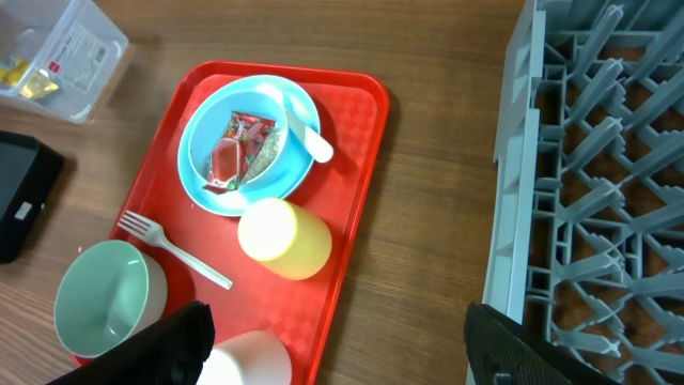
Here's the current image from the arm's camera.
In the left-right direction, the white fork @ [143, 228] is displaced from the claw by 240 mm to the left.
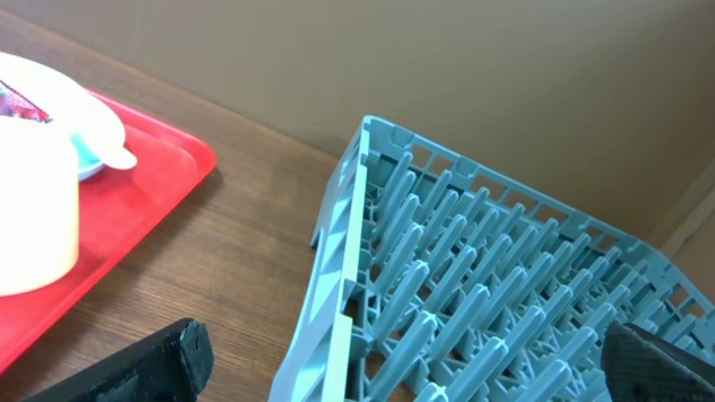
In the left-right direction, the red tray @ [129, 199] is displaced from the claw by 235 mm to the left.
